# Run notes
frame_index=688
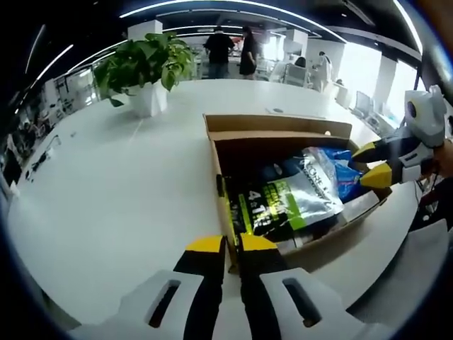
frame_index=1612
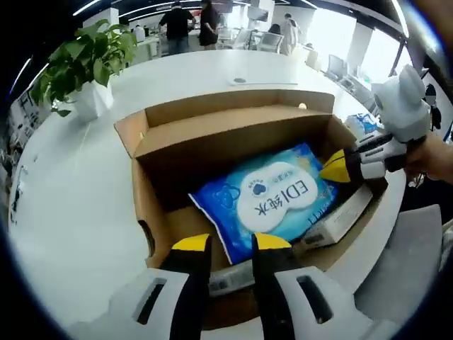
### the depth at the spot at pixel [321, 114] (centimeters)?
19.2 cm.

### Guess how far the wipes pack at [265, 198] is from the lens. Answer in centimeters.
16.8 cm.

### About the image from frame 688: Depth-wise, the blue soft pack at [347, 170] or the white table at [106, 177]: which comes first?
The blue soft pack.

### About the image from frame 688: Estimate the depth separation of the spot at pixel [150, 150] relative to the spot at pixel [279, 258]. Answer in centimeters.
24.9 cm.

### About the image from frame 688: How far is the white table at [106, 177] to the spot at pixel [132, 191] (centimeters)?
9.8 cm.

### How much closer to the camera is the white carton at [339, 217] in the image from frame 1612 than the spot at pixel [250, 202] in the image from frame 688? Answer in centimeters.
6.5 cm.

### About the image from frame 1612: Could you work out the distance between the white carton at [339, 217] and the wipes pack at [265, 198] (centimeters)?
9.0 cm.

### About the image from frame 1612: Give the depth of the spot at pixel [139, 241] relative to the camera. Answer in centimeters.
15.1 cm.

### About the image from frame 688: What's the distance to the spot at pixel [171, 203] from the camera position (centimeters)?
22.5 cm.

